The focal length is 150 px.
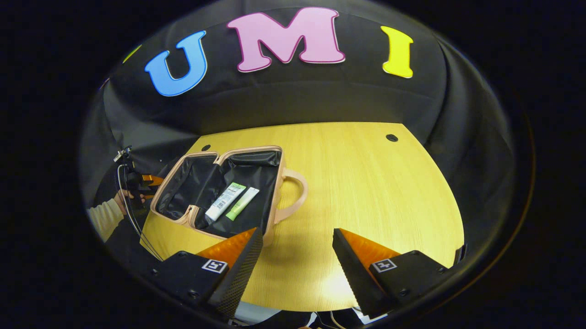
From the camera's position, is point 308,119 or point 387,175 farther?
point 308,119

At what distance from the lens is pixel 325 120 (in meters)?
0.613

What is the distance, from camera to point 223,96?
46.6 centimetres

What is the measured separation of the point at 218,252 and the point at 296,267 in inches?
9.35

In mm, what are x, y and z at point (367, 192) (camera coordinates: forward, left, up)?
(365, -204, -74)

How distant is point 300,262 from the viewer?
0.841 ft

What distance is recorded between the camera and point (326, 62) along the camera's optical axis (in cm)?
36.4

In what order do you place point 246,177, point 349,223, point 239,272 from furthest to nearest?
point 246,177
point 349,223
point 239,272

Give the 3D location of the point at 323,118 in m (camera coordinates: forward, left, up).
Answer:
(0.603, -0.130, 0.252)

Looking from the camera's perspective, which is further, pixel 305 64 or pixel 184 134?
pixel 184 134

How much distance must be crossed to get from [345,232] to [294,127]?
610mm

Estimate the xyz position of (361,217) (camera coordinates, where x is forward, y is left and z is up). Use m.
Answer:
(0.314, -0.166, -0.135)

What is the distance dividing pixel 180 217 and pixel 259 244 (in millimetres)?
375

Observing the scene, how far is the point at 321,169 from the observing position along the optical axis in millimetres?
452

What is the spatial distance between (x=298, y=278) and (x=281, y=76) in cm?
65.9

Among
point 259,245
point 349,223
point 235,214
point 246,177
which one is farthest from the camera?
point 246,177

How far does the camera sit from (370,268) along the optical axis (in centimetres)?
6.3

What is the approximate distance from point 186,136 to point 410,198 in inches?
40.40

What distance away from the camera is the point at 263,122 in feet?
2.039

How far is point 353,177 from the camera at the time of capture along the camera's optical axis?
1.352 feet

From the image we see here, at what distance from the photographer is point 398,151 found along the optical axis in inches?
18.52

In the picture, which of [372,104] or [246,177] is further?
[372,104]

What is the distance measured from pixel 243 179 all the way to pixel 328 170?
0.266 m
